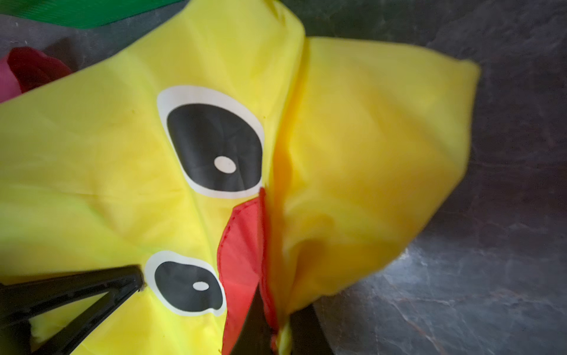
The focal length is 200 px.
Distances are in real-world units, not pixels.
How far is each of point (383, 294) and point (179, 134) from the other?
173 millimetres

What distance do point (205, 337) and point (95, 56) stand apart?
0.297 meters

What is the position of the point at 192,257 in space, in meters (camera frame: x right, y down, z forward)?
(-0.063, 0.055, 0.143)

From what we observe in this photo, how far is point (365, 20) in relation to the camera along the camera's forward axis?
126 millimetres

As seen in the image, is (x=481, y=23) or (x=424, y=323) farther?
(x=424, y=323)

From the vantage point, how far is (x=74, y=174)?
0.399 feet

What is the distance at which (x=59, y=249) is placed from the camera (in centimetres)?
12.3

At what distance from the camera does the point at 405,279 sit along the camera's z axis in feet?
0.458

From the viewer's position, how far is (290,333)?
0.217ft

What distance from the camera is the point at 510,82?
106mm

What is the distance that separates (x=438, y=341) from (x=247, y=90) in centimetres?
19.8

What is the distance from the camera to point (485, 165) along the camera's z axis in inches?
4.53

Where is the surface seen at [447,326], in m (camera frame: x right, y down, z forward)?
(0.113, 0.095, 0.134)

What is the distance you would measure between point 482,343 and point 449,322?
0.065ft

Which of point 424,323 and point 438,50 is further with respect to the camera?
point 424,323

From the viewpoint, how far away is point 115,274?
0.422 ft

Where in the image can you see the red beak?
(242, 245)
